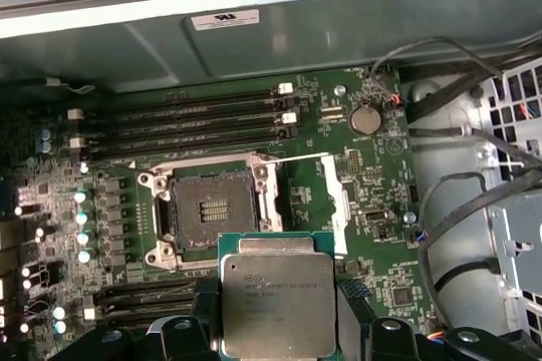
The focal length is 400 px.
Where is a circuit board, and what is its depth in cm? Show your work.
Location: (71, 159)
Edges: (26, 237), (414, 196)
Size in pixels = sqrt((414 - 26)^2 + (237 - 196)^2) = 390 px
True size ≈ 27.5 cm
Distance from the camera = focal length * true size / size in pixels = 400 * 27.5 / 390 = 28.2 cm
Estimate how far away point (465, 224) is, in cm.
28.0
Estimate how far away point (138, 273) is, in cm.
27.5
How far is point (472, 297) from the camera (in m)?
0.275
